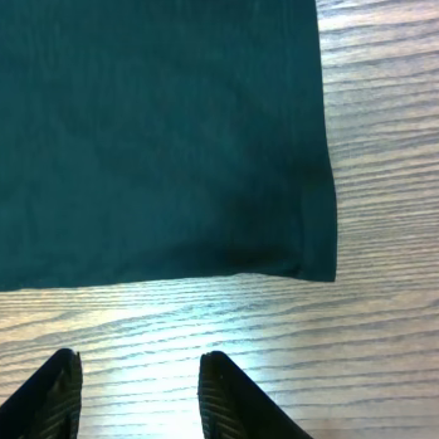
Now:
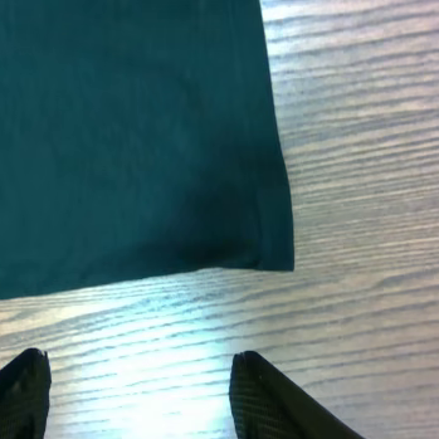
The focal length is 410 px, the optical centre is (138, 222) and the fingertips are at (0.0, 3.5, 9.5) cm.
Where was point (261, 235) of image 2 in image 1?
[303, 243]
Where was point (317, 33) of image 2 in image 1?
[378, 42]
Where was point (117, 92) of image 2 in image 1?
[165, 92]
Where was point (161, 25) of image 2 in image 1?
[213, 28]
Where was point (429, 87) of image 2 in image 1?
out of view
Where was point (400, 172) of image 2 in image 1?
out of view
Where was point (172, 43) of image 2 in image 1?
[224, 46]
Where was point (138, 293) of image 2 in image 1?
[181, 300]
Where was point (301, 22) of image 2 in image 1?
[361, 31]
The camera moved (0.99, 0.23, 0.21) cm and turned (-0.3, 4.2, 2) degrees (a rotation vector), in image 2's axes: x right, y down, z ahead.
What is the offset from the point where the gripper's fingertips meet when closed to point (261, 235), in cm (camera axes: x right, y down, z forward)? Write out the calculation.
Match in image 1: (303, 243)
Lens distortion: small
Without the rotation = (303, 243) rotated by (0.3, -4.2, -2) degrees = (270, 235)
Parallax in x = 270 - 261 = 9 px, too small to triangulate
Depth ~ 24.6 cm
Right of the camera = (x - centre x) * depth / focal length = (261 - 138) * 24.6 / 410 = 7.4 cm
Down from the camera = (y - centre y) * depth / focal length = (235 - 222) * 24.6 / 410 = 0.8 cm
Offset = (right, down, depth) - fingertips = (7.4, 0.8, 24.6) - (0.0, 3.5, 9.5) = (7.4, -2.7, 15.1) cm
If I closed now, would that point be between the fingertips? no
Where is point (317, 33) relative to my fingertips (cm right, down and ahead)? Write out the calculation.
Match in image 1: (378, 42)
Lens distortion: small
Without the rotation = (378, 42) rotated by (0.3, -4.2, -2) degrees = (334, 39)
Parallax in x = 334 - 317 = 17 px
Pixels from centre = 334 - 138 = 196 px
Depth = (focal length * move right - pixels from centre * move ahead) / parallax = (410 * 0.99 - 196 * 0.21) / 17 = (405.9 - 41.16) / 17 = 364.74 / 17 = 21.5 cm
Right of the camera = (x - centre x) * depth / focal length = (317 - 138) * 21.5 / 410 = 9.4 cm
Down from the camera = (y - centre y) * depth / focal length = (33 - 222) * 21.5 / 410 = -9.9 cm
Offset = (right, down, depth) - fingertips = (9.4, -9.9, 21.5) - (0.0, 3.5, 9.5) = (9.4, -13.4, 12.0) cm
If I closed now, would that point be between the fingertips? no
